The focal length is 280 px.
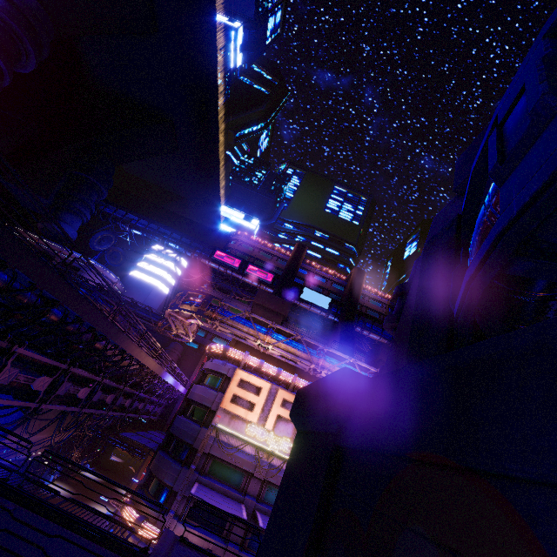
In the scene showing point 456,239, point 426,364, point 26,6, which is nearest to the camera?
point 426,364

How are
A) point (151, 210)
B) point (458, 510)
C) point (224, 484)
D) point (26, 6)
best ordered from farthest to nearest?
point (151, 210), point (26, 6), point (224, 484), point (458, 510)

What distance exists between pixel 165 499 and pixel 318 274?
181ft

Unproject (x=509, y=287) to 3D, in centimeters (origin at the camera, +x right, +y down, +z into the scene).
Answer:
(286, 11, 344)

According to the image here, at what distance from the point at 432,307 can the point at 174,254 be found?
63709 mm

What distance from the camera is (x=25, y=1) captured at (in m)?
35.4

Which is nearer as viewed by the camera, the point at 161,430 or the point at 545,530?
the point at 545,530

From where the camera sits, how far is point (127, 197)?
7619cm

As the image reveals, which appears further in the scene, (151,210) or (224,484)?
(151,210)

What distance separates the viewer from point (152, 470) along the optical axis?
2294cm

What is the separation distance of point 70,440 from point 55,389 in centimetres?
4198

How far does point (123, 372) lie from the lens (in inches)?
932

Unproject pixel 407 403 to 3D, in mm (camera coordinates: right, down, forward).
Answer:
(1479, 1429, 3188)

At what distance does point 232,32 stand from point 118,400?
285 feet

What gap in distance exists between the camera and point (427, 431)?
2.69 meters

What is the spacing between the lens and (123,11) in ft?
148

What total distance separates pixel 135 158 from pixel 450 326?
78186 mm

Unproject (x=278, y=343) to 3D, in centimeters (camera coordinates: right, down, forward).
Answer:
(-4, 553, 2375)

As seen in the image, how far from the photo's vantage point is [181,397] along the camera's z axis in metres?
45.3

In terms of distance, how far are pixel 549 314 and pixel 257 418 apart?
2305 centimetres

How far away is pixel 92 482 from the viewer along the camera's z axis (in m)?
50.1

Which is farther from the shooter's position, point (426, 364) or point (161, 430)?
point (161, 430)

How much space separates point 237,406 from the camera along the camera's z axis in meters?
23.2
